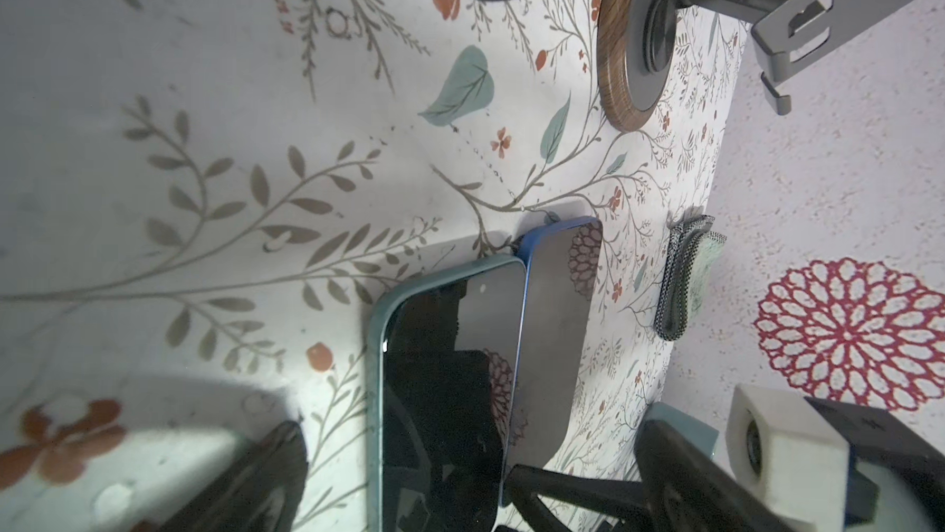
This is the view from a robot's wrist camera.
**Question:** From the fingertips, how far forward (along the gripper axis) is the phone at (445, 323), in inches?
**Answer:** 1.1 in.

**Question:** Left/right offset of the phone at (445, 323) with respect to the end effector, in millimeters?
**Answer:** 12 mm to the left.

